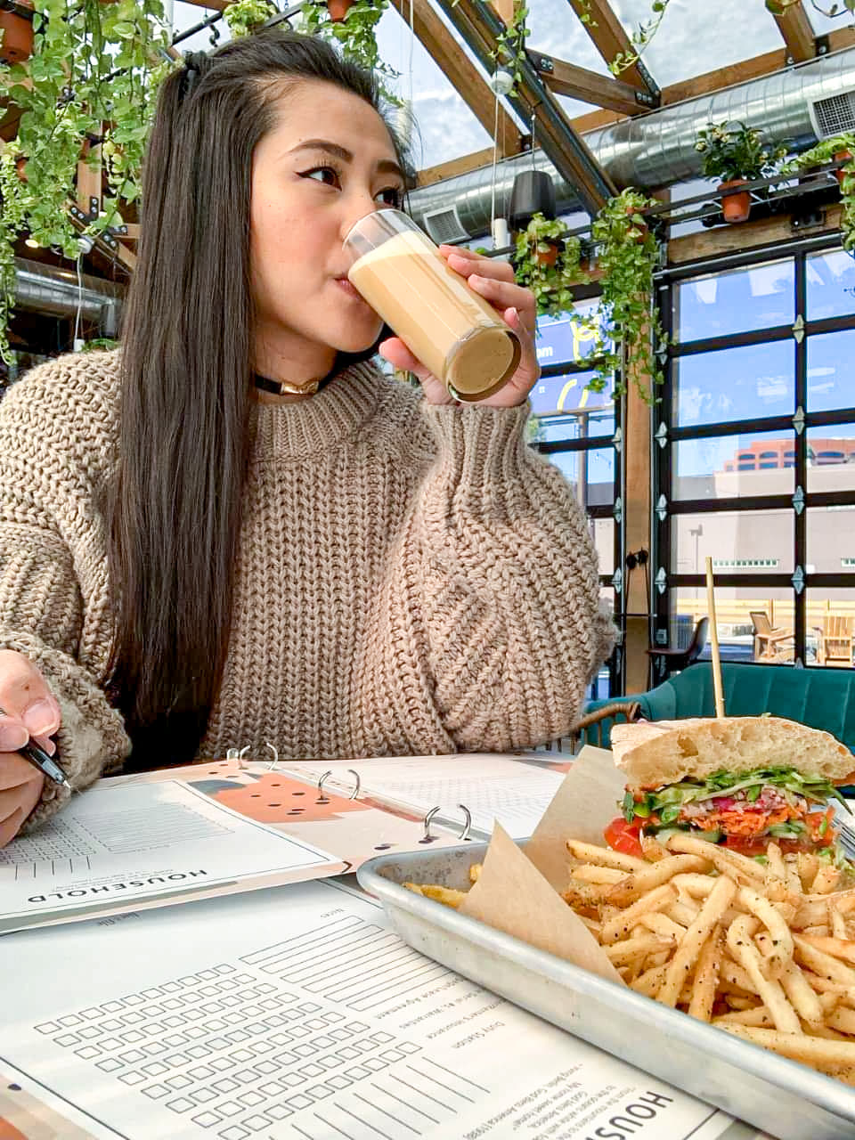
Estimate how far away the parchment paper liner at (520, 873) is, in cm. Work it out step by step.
Edge pixels: (588, 746), (588, 972)
True size: about 11.3 cm
Size in pixels = 972 - 746 = 226 px
Focal length: about 900 px
Distance = focal length * true size / size in pixels = 900 * 11.3 / 226 = 45.0 cm
